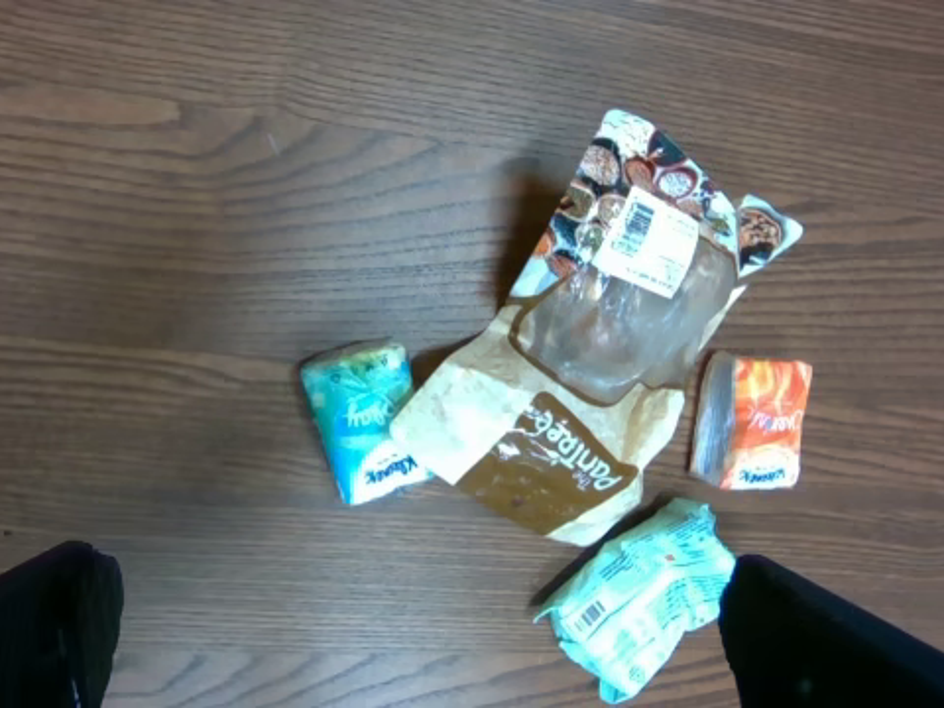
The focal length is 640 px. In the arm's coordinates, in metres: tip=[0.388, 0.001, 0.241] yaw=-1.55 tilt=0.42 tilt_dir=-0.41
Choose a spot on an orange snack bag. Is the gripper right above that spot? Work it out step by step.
Orange snack bag: at (752, 406)
Where the gripper would land: (327, 392)
Gap right in the picture ~ 0.232 m
Gap up in the picture ~ -0.010 m
Picture right, in the arm's axes = (cos(yaw), sin(yaw)) = (cos(-1.55), sin(-1.55)) = (0.021, -1.000)
Picture up, in the arm's axes = (-sin(yaw), cos(yaw)) = (1.000, 0.021)
Move = gap right * picture right + gap up * picture up = 0.232 * (0.021, -1.000) + (-0.010) * (1.000, 0.021) = (-0.005, -0.232) m
New position = tip + move = (0.388, 0.001) + (-0.005, -0.232) = (0.383, -0.231) m
Length of the move = sqrt((-0.005)**2 + (-0.232)**2) = 0.232 m
Lined up (within 0.02 m)? 0.232 >= 0.02, so no
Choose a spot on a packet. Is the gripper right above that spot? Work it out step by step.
Packet: at (642, 596)
Where the gripper would land: (327, 392)
Gap right in the picture ~ 0.177 m
Gap up in the picture ~ -0.119 m
Picture right, in the arm's axes = (cos(yaw), sin(yaw)) = (cos(-1.55), sin(-1.55)) = (0.021, -1.000)
Picture up, in the arm's axes = (-sin(yaw), cos(yaw)) = (1.000, 0.021)
Move = gap right * picture right + gap up * picture up = 0.177 * (0.021, -1.000) + (-0.119) * (1.000, 0.021) = (-0.115, -0.179) m
New position = tip + move = (0.388, 0.001) + (-0.115, -0.179) = (0.273, -0.178) m
Length of the move = sqrt((-0.115)**2 + (-0.179)**2) = 0.213 m
Lined up (within 0.02 m)? 0.213 >= 0.02, so no
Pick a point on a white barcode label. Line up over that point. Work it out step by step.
White barcode label: at (646, 248)
Where the gripper would land: (327, 392)
Gap right in the picture ~ 0.143 m
Gap up in the picture ~ 0.070 m
Picture right, in the arm's axes = (cos(yaw), sin(yaw)) = (cos(-1.55), sin(-1.55)) = (0.021, -1.000)
Picture up, in the arm's axes = (-sin(yaw), cos(yaw)) = (1.000, 0.021)
Move = gap right * picture right + gap up * picture up = 0.143 * (0.021, -1.000) + 0.070 * (1.000, 0.021) = (0.073, -0.142) m
New position = tip + move = (0.388, 0.001) + (0.073, -0.142) = (0.461, -0.141) m
Length of the move = sqrt(0.073**2 + (-0.142)**2) = 0.160 m
Already lined up (within 0.02 m)? 0.160 >= 0.02, so no
